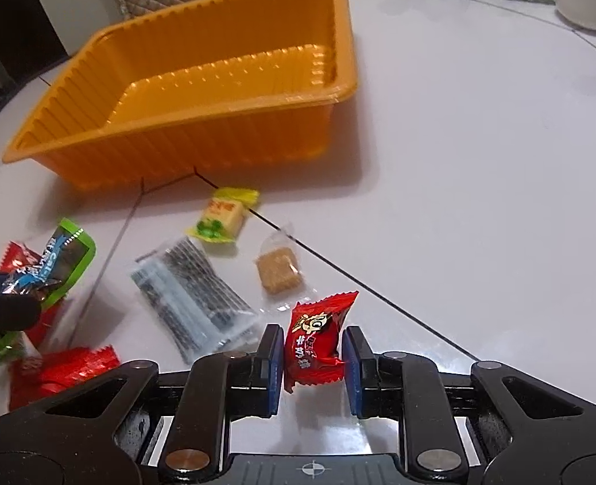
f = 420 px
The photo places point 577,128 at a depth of 26.6 cm.
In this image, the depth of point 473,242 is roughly 23.2 cm.
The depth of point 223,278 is 25.4 cm.
